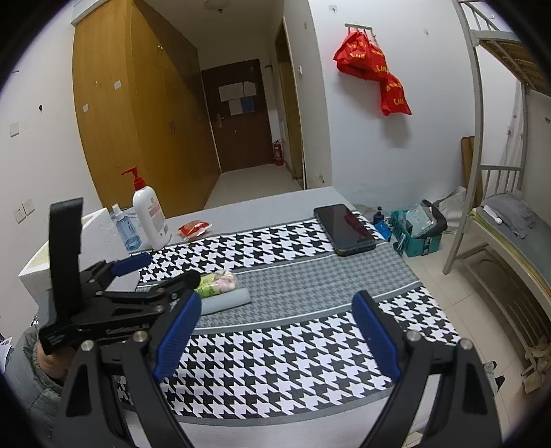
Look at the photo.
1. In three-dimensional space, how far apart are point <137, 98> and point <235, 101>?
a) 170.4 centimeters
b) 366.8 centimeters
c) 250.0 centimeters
c)
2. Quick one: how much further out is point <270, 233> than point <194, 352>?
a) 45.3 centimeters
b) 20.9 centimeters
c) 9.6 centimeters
b)
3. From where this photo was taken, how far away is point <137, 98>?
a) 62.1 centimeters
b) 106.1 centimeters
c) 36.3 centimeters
b)
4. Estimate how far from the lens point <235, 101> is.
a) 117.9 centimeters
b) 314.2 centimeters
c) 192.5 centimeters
b)
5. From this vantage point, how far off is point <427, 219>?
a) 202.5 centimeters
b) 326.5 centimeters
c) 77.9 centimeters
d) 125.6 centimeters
d)
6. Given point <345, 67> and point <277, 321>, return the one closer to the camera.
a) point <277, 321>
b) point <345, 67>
a)
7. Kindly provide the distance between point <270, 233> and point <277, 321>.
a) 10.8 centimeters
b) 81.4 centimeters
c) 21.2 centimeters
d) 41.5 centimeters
c)
